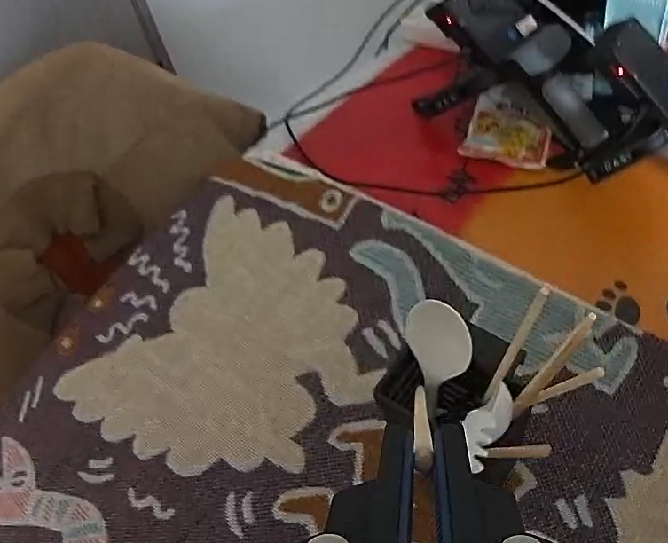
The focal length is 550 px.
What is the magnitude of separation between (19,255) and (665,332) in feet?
2.26

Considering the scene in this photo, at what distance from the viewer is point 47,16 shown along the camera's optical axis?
1334mm

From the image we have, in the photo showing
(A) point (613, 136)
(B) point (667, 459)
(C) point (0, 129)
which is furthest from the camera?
(C) point (0, 129)

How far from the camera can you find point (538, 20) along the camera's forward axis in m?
0.50

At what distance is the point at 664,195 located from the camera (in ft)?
1.51

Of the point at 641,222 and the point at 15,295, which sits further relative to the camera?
the point at 15,295

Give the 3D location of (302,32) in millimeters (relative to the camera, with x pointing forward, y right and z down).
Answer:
(1187, -88, -553)

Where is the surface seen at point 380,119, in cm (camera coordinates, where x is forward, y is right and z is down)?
(59.4, 4.8, -17.0)

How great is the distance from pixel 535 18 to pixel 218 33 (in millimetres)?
1137

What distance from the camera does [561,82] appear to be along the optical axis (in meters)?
0.47

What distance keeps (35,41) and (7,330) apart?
1.16 meters

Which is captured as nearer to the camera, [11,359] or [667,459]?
[667,459]

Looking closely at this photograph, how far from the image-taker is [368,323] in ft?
1.45

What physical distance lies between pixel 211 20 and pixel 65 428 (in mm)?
1269

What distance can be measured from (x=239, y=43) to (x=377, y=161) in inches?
40.23

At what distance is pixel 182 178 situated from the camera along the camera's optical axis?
0.62 meters

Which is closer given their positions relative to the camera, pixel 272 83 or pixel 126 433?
pixel 126 433

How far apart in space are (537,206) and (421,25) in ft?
1.07

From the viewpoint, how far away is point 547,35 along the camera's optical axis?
18.42 inches

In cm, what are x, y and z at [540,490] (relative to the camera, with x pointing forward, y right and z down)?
(33.4, 13.9, 15.1)

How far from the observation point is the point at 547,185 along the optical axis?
493 mm

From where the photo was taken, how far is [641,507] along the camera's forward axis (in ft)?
1.00

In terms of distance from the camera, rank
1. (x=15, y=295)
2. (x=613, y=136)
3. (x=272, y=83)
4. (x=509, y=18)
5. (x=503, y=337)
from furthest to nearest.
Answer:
(x=272, y=83) → (x=15, y=295) → (x=509, y=18) → (x=613, y=136) → (x=503, y=337)
